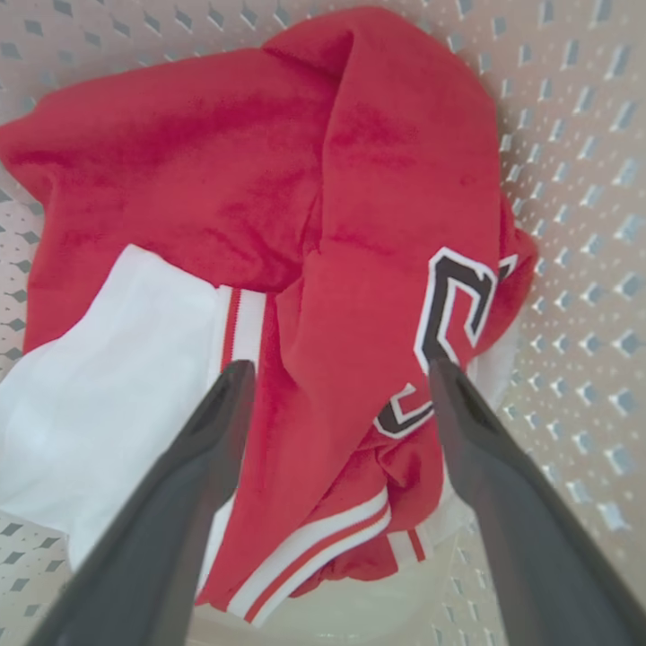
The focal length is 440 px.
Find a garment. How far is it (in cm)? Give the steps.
Position in the image: (286, 162)
Edges: (211, 56), (349, 549)
Size in pixels = sqrt((349 - 211)**2 + (549 - 56)**2) = 512 px
Actual size ~ 18.5 cm
Distance from the camera = focal length * actual size / size in pixels = 440 * 18.5 / 512 = 15.9 cm
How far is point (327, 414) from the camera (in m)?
0.144
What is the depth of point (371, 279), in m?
0.141
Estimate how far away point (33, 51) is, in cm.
15.2
